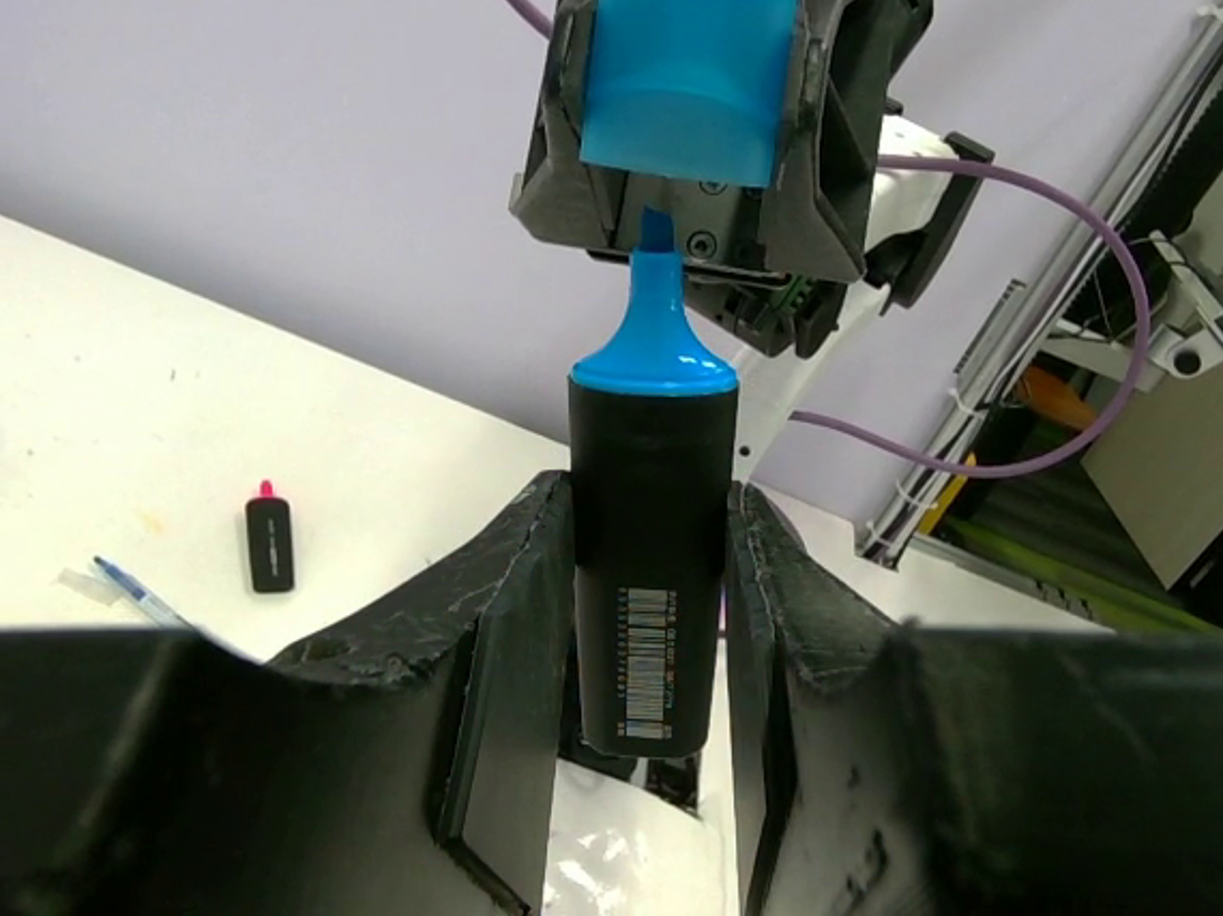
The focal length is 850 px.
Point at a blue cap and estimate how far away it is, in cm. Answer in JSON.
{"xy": [696, 16], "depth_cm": 10.9}
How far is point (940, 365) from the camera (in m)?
0.78
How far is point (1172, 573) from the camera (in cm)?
310.8
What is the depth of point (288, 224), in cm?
77.2
